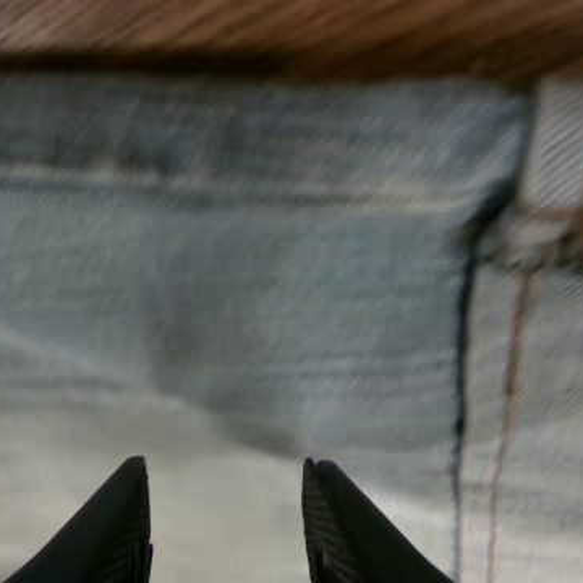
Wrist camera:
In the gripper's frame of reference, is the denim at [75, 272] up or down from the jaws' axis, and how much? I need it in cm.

3.2 cm up.

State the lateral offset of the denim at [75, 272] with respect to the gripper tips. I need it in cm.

3.1 cm left.

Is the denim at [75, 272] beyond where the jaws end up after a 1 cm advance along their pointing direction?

Yes.

